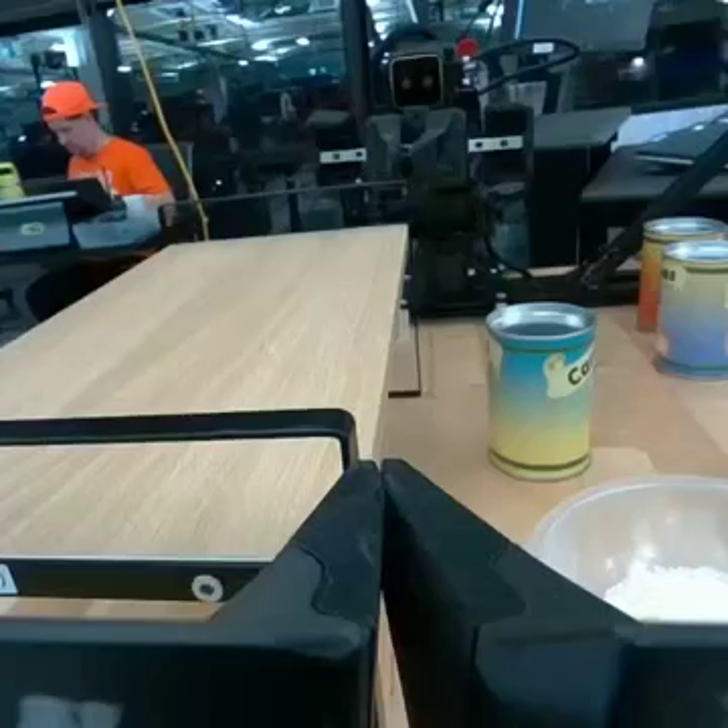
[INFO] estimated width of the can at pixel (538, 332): 0.061 meters
